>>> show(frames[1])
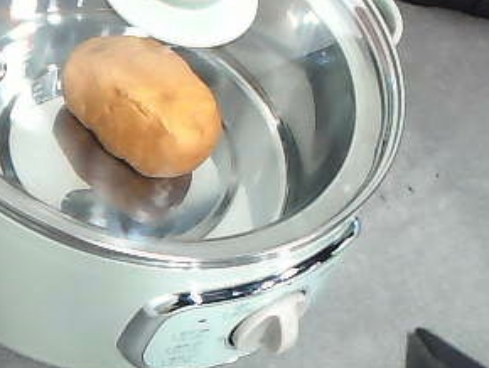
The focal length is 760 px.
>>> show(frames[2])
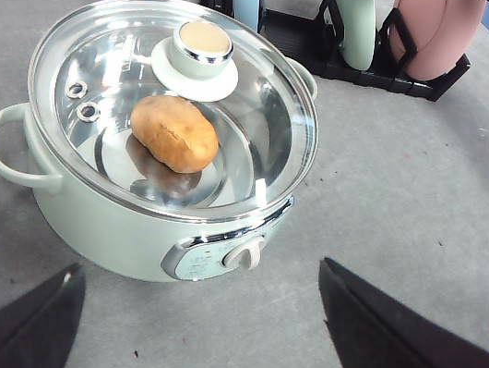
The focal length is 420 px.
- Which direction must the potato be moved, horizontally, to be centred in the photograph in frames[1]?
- right
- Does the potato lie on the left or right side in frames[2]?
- left
